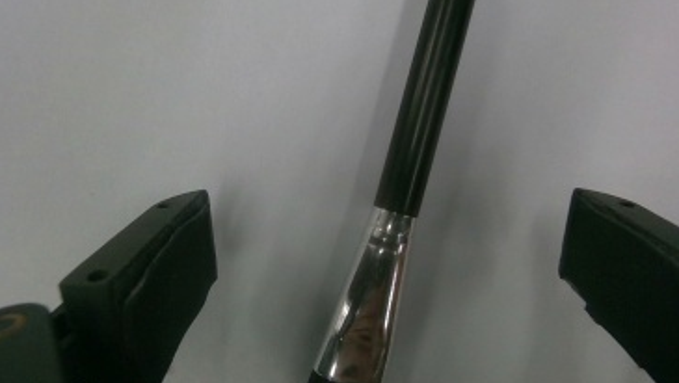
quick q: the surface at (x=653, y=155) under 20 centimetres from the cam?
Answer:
Yep
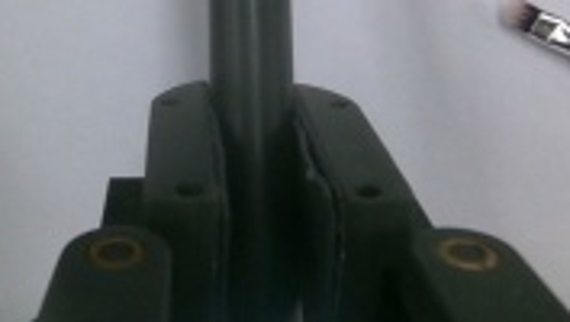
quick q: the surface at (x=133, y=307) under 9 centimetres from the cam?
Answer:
Yep
